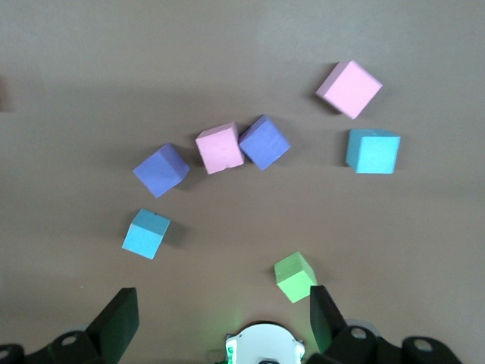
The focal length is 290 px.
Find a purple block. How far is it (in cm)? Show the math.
Position in the image: (164, 170)
Edges: (144, 185), (180, 157)
Span in pixels = √((180 − 144)² + (185 − 157)²) = 46 px
Real span ≈ 7.7 cm
Distance from the camera = focal length × real span / span in pixels = 290 × 7.7 / 46 = 48.5 cm
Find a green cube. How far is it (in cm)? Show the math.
Position in the image: (295, 274)
Edges: (284, 258), (305, 296)
Span in pixels = √((305 − 284)² + (296 − 258)²) = 43 px
Real span ≈ 8.2 cm
Distance from the camera = focal length × real span / span in pixels = 290 × 8.2 / 43 = 55.3 cm
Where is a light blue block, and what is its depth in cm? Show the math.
Position in the image: (373, 148)
Edges: (348, 148), (397, 155)
Span in pixels = √((397 − 348)² + (155 − 148)²) = 49 px
Real span ≈ 7.8 cm
Distance from the camera = focal length × real span / span in pixels = 290 × 7.8 / 49 = 46.2 cm
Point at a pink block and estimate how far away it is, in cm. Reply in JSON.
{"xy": [349, 89], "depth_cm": 42.1}
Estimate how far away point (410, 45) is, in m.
0.45
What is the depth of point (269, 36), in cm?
45.4
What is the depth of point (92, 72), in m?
0.48
